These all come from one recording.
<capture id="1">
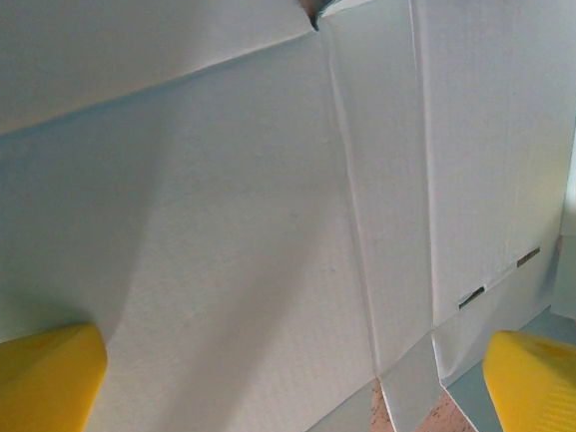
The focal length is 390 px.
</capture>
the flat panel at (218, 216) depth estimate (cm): 11
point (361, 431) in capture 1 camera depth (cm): 19
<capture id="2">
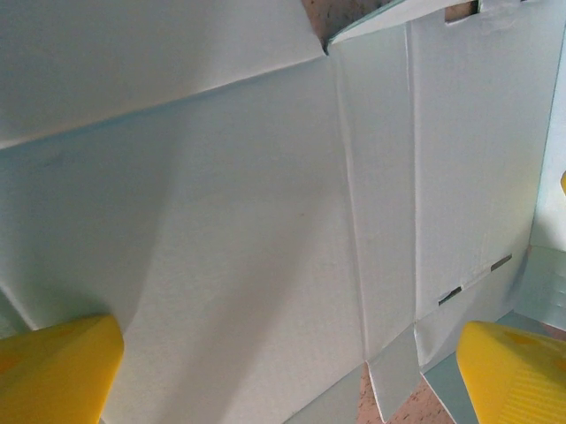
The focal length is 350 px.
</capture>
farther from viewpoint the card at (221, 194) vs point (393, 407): point (393, 407)
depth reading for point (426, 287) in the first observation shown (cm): 18
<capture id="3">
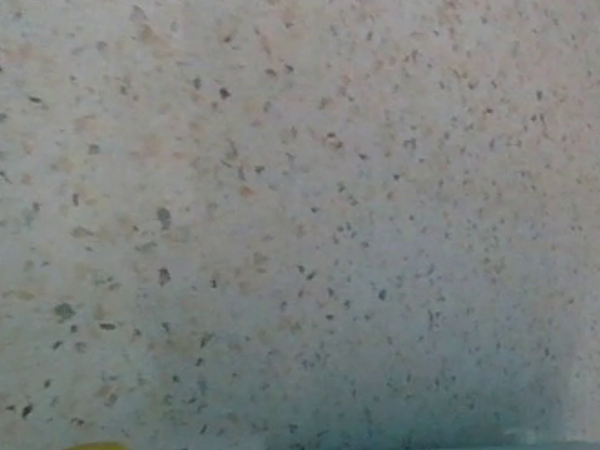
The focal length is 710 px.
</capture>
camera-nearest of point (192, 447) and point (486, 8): point (192, 447)
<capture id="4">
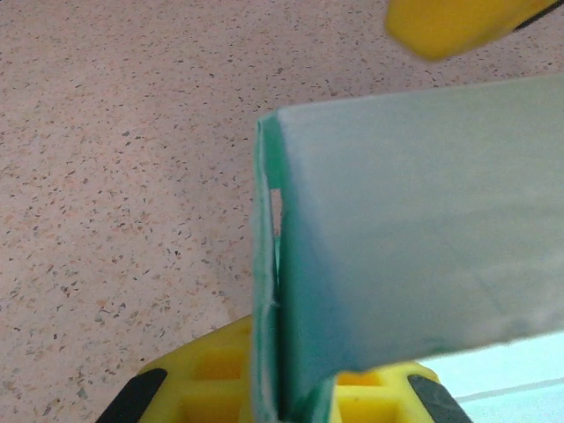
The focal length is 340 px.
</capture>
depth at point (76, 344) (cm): 13
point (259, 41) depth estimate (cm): 26
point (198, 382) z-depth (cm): 6
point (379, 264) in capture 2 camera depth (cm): 15
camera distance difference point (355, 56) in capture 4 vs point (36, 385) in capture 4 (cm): 12
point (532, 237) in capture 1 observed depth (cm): 22
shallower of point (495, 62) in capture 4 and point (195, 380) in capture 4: point (195, 380) in capture 4
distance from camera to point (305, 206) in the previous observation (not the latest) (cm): 17
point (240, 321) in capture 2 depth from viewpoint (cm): 12
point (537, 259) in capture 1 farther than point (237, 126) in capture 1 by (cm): 13
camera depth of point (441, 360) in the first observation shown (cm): 21
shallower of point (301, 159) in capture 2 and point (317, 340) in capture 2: point (301, 159) in capture 2
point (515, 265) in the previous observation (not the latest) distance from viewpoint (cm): 26
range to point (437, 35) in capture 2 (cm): 13
